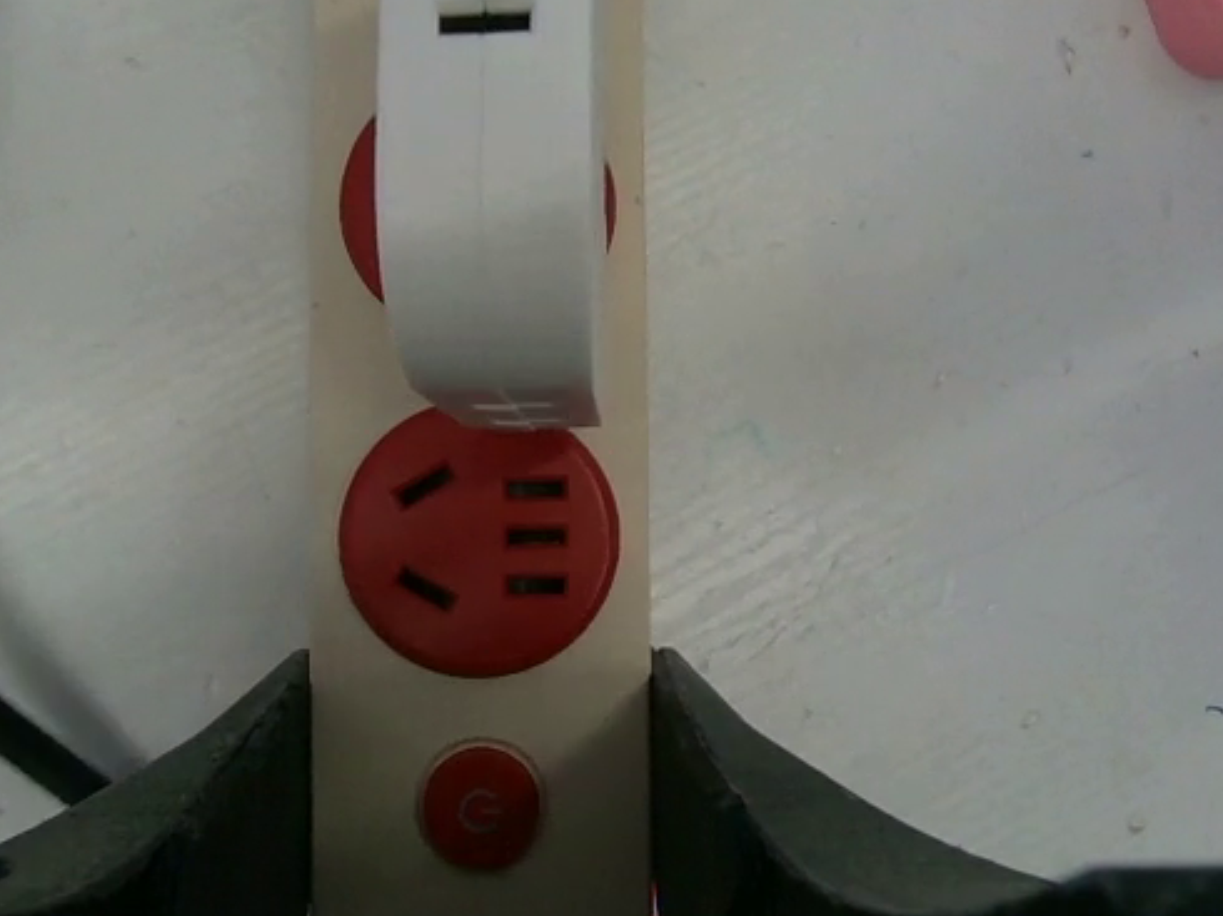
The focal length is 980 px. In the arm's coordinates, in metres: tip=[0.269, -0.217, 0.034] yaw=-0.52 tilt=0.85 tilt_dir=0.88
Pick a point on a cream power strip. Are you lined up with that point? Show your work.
Cream power strip: pixel (482, 575)
Going straight down, the gripper lands at: (491, 662)
Error right in the image ≈ -0.005 m
Error up in the image ≈ 0.015 m
Image right, in the arm's axes = (cos(yaw), sin(yaw)) = (cos(-0.52), sin(-0.52)) = (0.868, -0.497)
Image up, in the arm's axes = (-sin(yaw), cos(yaw)) = (0.497, 0.868)
Move = error right × image right + error up × image up = -0.005 × (0.868, -0.497) + 0.015 × (0.497, 0.868) = (0.003, 0.016) m
New position = tip + move = (0.269, -0.217) + (0.003, 0.016) = (0.272, -0.201) m
Length of the move = √(0.003² + 0.016²) = 0.016 m
Lined up (within 0.02 m)? 0.016 < 0.02, so yes
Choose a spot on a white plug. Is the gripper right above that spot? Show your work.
White plug: pixel (487, 188)
Going straight down, the gripper lands at: (491, 662)
Error right in the image ≈ -0.011 m
Error up in the image ≈ 0.051 m
Image right, in the arm's axes = (cos(yaw), sin(yaw)) = (cos(-0.52), sin(-0.52)) = (0.868, -0.497)
Image up, in the arm's axes = (-sin(yaw), cos(yaw)) = (0.497, 0.868)
Move = error right × image right + error up × image up = -0.011 × (0.868, -0.497) + 0.051 × (0.497, 0.868) = (0.016, 0.050) m
New position = tip + move = (0.269, -0.217) + (0.016, 0.050) = (0.285, -0.167) m
Length of the move = √(0.016² + 0.050²) = 0.052 m
Lined up (within 0.02 m)? 0.052 ≥ 0.02, so no
